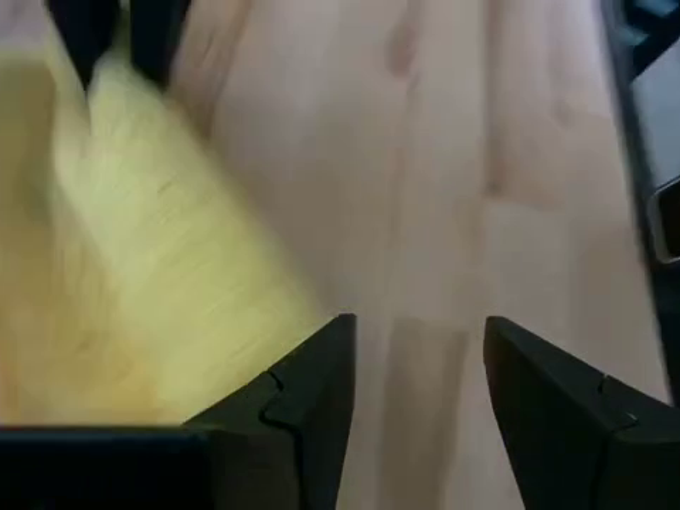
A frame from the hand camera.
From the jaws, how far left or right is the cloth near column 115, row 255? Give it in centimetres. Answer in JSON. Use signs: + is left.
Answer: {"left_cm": 9.1}
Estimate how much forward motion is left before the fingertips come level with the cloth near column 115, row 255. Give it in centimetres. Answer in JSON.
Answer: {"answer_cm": 3.0}
